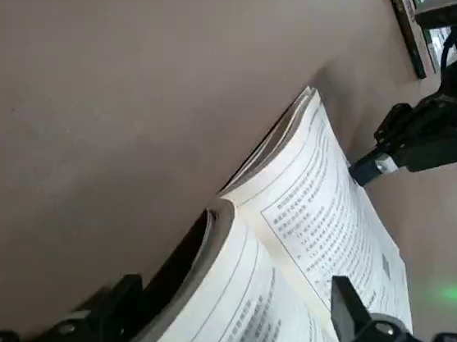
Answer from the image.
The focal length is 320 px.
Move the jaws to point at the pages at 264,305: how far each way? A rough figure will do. 1 cm to the right, then 2 cm down.
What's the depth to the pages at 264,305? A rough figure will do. 17 cm.
